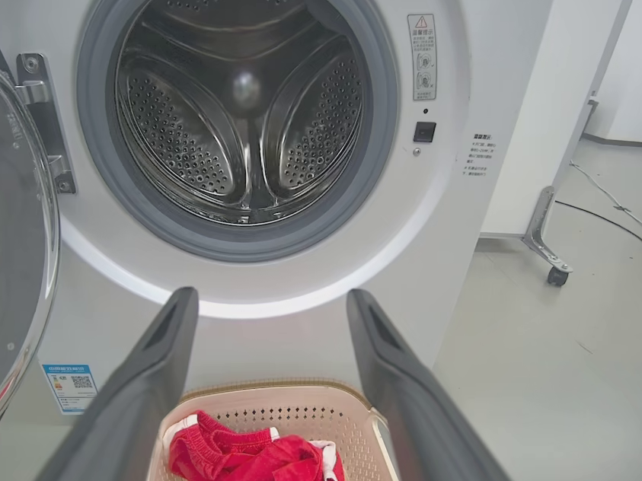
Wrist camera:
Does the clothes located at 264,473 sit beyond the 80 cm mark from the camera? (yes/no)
No
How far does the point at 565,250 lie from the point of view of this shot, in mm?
Depth: 1263 mm.
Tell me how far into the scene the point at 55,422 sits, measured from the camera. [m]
I'd say 0.525 m.
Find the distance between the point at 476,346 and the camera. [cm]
80.9 cm from the camera.
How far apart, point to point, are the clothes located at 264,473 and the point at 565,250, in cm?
Straight line: 121.8 cm.
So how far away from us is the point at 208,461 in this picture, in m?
Approximately 0.402 m.
